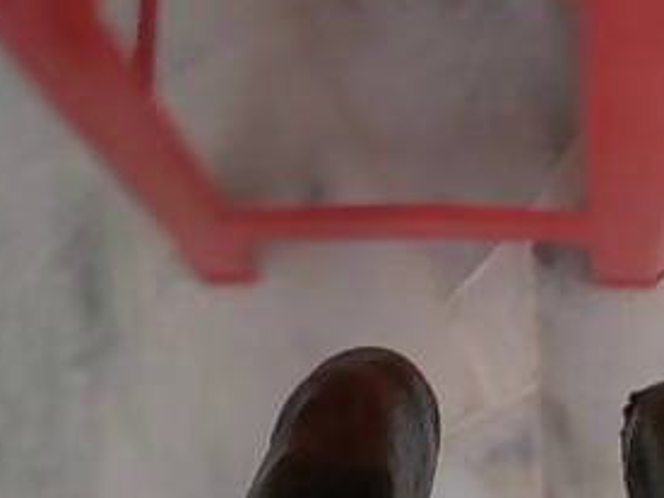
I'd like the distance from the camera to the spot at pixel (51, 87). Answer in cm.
Close to 41.2 cm.
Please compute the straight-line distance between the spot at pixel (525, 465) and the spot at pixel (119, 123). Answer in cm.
I'd say 35.2 cm.
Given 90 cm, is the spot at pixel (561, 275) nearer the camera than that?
Yes
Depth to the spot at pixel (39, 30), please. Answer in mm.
363 mm.
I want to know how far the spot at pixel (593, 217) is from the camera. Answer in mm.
510 mm.
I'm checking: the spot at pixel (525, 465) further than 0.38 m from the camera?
Yes
